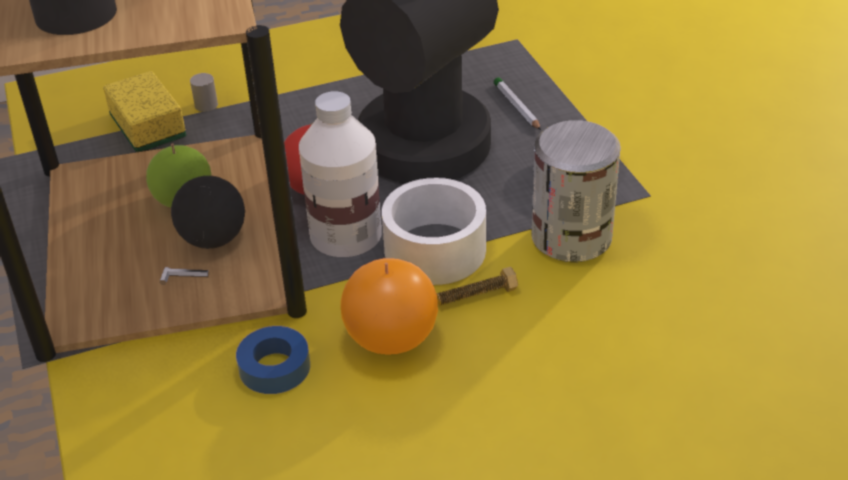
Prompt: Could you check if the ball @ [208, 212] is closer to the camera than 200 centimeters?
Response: yep

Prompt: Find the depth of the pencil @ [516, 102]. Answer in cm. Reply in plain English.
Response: Roughly 125.8 centimeters from the viewpoint.

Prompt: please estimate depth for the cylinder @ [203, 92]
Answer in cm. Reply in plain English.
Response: It's about 126.3 centimeters away.

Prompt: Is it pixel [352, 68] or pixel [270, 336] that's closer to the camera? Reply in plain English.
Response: Going with pixel [270, 336].

